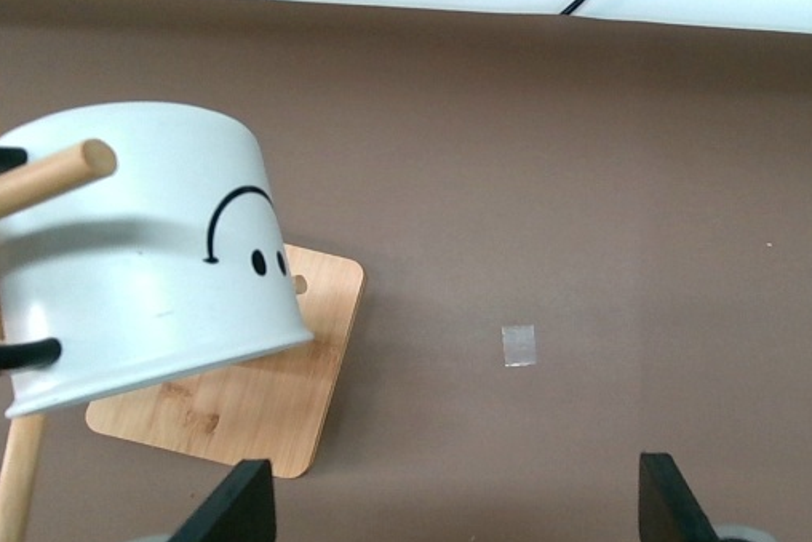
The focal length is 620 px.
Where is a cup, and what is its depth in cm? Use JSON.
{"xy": [154, 269], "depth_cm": 18.5}
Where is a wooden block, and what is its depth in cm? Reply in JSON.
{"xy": [258, 408], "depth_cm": 43.6}
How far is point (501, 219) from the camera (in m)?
0.491
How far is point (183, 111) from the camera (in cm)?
20.6
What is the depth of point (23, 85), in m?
0.499
